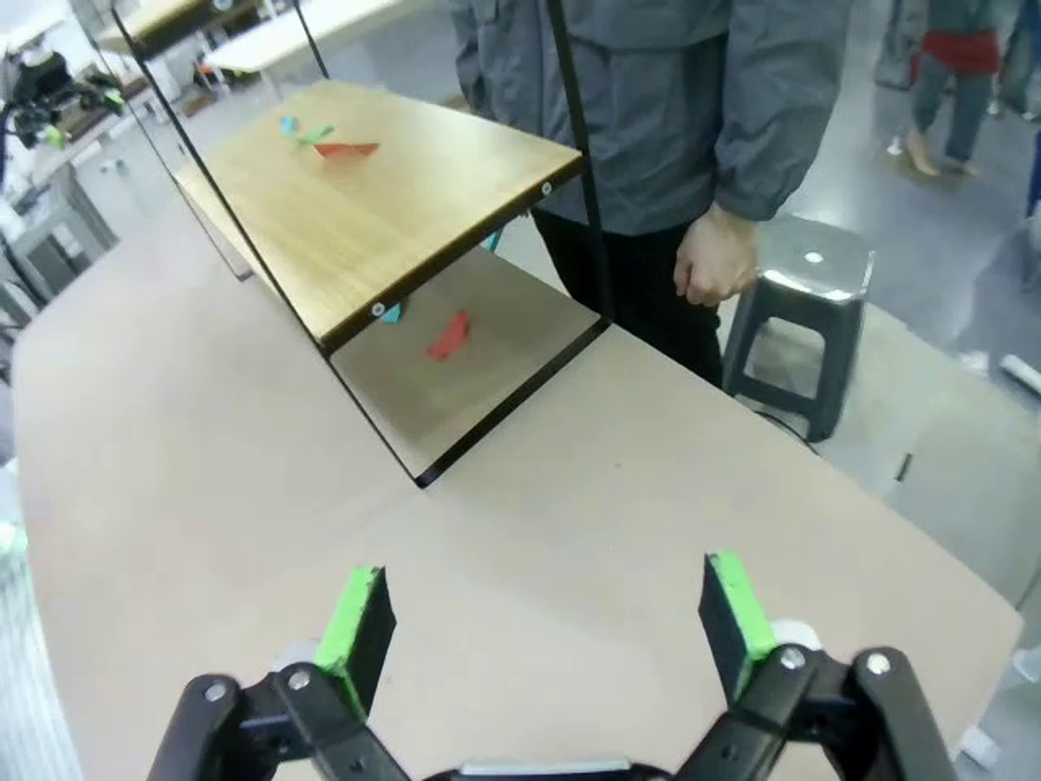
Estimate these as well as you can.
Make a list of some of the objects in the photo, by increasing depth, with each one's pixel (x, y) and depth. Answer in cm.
1. white table: [200, 493]; 46.0 cm
2. red paper piece: [456, 334]; 50.5 cm
3. gray plastic stool: [815, 275]; 105.8 cm
4. white table: [278, 43]; 142.4 cm

